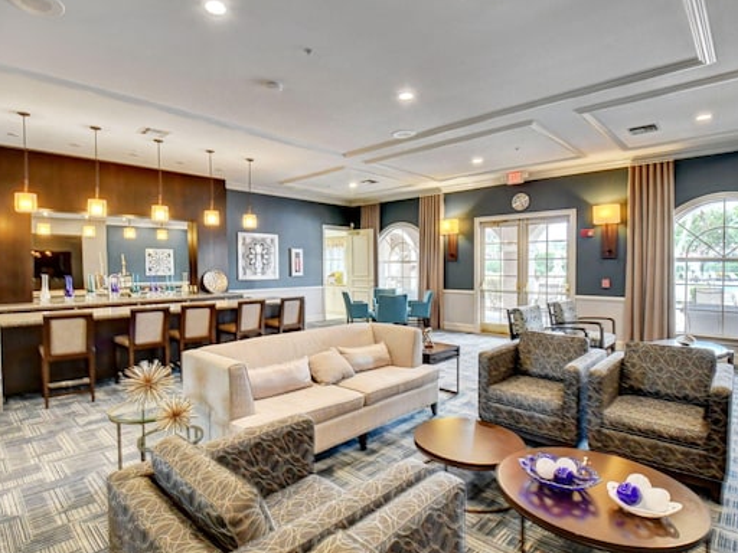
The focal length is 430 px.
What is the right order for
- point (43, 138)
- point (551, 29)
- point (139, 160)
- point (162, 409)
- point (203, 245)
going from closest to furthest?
point (162, 409)
point (551, 29)
point (43, 138)
point (139, 160)
point (203, 245)

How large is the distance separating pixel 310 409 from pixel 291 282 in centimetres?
663

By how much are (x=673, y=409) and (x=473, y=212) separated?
593cm

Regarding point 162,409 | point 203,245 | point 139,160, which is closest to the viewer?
point 162,409

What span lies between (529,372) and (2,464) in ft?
13.7

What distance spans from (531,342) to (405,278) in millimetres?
6034

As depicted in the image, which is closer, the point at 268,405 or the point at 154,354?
the point at 268,405

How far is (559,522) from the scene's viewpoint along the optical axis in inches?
71.1

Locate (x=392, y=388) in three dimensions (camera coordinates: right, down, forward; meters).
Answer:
(0.19, 0.91, 3.50)

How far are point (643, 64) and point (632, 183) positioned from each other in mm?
3559

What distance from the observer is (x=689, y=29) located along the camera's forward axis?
9.65ft

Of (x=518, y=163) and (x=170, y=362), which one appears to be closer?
(x=170, y=362)

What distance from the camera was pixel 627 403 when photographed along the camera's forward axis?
312 centimetres

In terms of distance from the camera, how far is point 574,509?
1.90 m

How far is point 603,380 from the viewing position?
3007mm

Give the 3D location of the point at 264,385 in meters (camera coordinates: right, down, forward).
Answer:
(-0.77, 0.80, 3.12)

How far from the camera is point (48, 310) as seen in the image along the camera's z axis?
17.3 feet

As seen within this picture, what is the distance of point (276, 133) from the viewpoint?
5110mm

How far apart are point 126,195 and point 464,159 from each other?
17.5ft

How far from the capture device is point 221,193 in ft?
25.4

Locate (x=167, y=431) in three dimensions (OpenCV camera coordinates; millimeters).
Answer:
(-1236, 948, 2580)

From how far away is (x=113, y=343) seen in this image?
508 centimetres

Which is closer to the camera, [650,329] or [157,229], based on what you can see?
[650,329]
